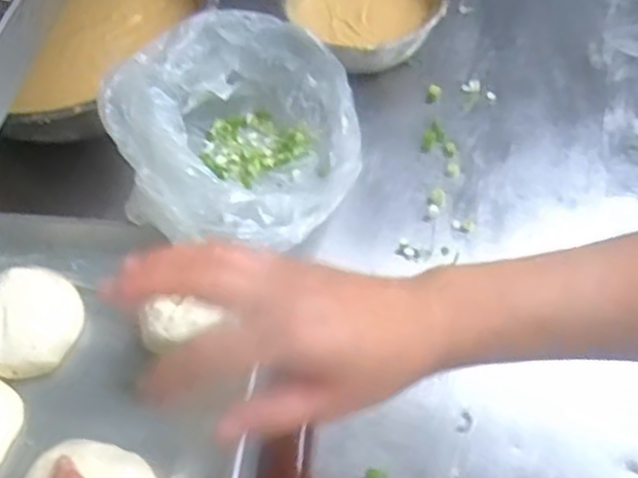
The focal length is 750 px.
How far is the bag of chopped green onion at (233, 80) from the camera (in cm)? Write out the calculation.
Endpoints: (103, 126), (359, 126)
Real size ≈ 22.8 cm
Size in pixels = 359 - 103 = 256 px
Depth = focal length × real size / size in pixels = 750 × 22.8 / 256 = 66.8 cm
